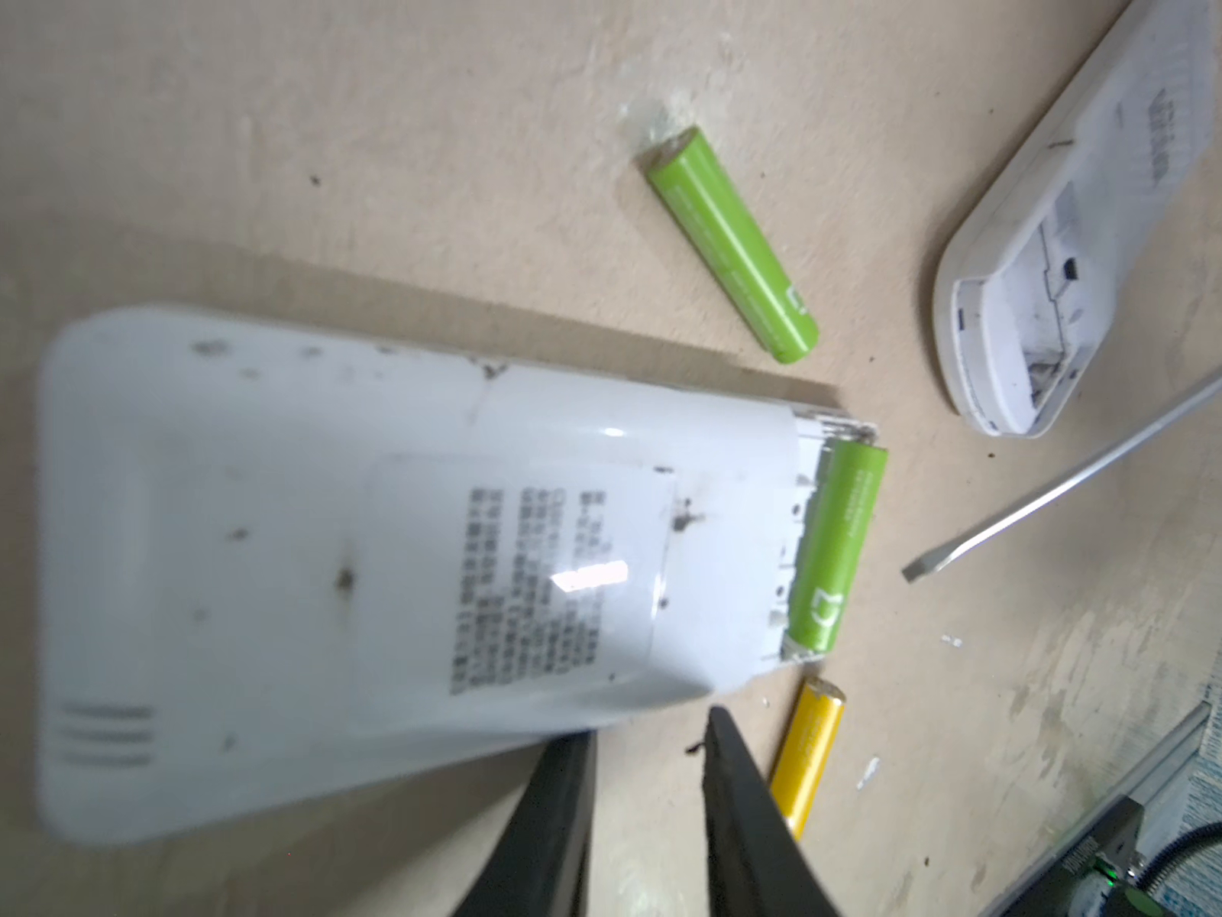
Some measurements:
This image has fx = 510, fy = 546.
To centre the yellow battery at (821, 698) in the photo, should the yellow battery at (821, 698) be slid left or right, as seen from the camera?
left
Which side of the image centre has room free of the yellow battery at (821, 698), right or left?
left
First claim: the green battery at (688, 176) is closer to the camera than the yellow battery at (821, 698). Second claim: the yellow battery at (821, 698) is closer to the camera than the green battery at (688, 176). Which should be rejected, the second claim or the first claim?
the second claim
